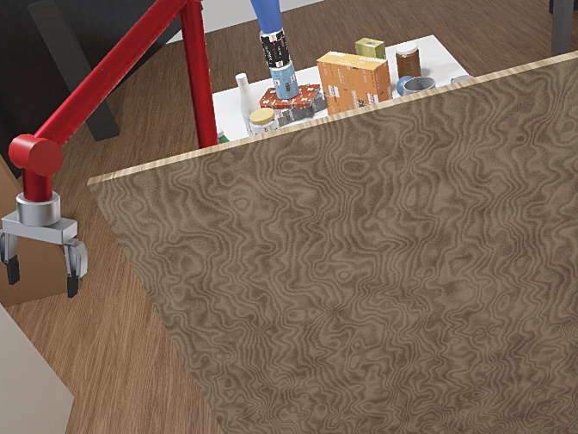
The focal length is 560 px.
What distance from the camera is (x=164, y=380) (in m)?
2.34

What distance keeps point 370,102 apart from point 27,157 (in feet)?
2.69

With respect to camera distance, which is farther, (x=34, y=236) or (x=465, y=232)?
(x=465, y=232)

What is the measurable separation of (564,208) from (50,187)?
88.4cm

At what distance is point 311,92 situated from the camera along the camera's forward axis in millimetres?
1815

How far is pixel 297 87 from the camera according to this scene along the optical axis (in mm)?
1809

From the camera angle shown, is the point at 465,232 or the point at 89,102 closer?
the point at 89,102

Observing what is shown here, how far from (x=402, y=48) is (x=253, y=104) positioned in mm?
522

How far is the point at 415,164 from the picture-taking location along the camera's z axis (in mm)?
922

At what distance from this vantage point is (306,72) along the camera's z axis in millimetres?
2098

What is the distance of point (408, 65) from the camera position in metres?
1.79

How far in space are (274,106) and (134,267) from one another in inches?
37.57

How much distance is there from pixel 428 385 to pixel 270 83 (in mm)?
1264

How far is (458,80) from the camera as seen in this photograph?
5.013ft

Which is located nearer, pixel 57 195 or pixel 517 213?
pixel 57 195

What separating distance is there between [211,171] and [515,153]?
0.50 m

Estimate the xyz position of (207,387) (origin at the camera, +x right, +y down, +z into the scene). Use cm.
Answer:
(-17.5, 36.5, 120.9)

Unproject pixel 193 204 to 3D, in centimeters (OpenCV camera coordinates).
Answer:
(-15.8, -2.1, 92.6)

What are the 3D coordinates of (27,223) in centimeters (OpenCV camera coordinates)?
(-42.3, 1.0, 90.6)

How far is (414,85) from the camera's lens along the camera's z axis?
162.8 centimetres

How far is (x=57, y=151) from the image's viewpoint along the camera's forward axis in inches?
35.01
